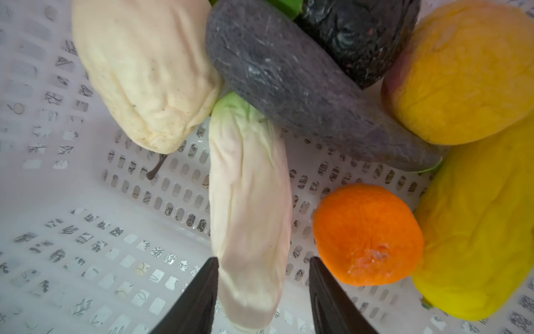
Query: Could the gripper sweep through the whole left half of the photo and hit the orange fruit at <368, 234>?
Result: no
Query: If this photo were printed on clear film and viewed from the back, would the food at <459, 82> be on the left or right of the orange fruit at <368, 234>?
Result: left
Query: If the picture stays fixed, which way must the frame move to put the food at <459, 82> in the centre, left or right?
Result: right
